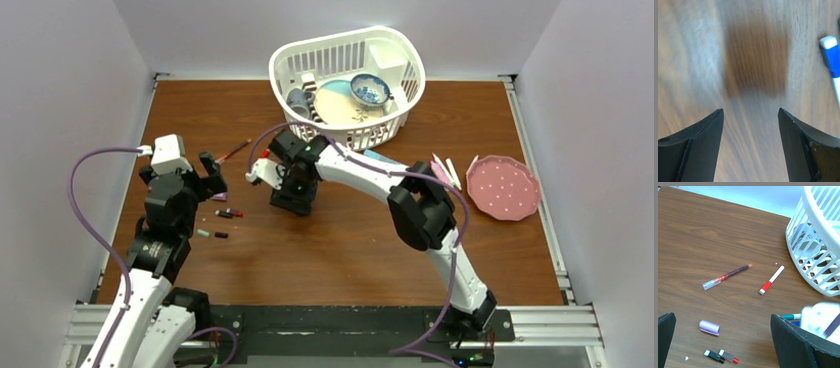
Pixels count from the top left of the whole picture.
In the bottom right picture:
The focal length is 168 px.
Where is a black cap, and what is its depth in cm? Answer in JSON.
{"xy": [714, 356], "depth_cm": 31.6}
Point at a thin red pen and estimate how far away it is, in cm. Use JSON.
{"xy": [728, 276], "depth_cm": 40.7}
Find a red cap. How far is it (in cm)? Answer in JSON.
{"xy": [765, 288], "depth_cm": 40.2}
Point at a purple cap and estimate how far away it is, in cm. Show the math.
Location: (709, 327)
Edge pixels: (699, 324), (718, 331)
Size in pixels = sqrt((718 - 699)**2 + (331 - 324)**2) = 20 px
Physical size ~ 4.1 cm
Depth = focal length * physical size / size in pixels = 168 * 4.1 / 20 = 34.4 cm
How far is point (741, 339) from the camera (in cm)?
35.0
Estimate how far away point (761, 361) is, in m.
0.336
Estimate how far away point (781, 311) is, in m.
0.393
